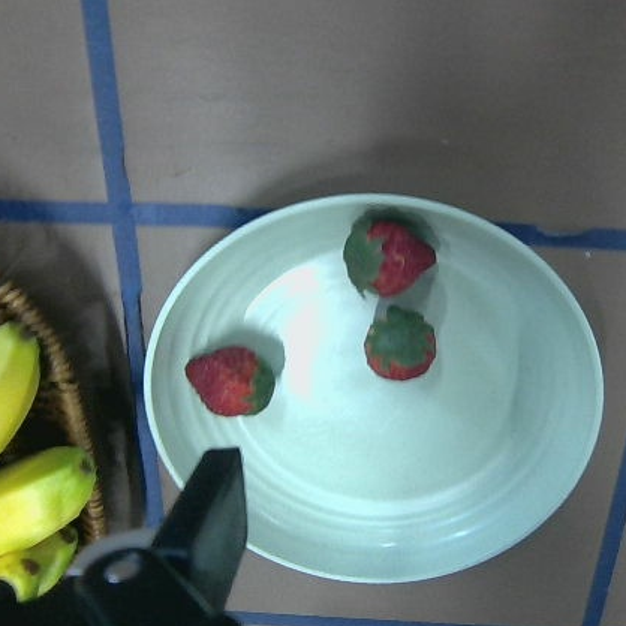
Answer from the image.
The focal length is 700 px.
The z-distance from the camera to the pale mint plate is 34.1 cm.
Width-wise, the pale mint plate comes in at 19.4 cm.
